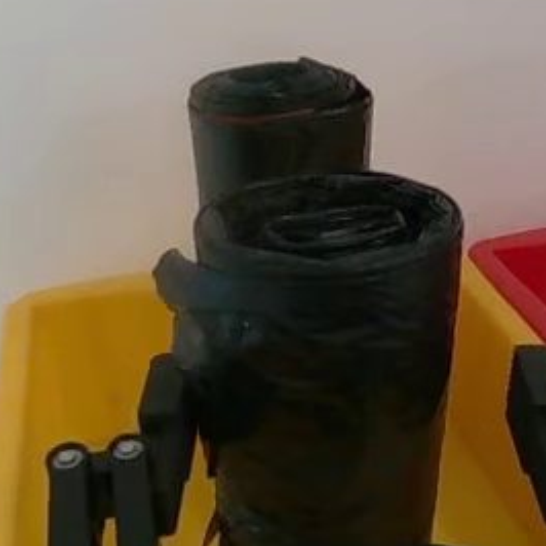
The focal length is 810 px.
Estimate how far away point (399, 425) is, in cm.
16.1
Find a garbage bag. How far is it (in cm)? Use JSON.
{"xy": [315, 306], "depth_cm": 14.7}
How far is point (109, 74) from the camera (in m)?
0.32
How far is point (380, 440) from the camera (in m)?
0.16
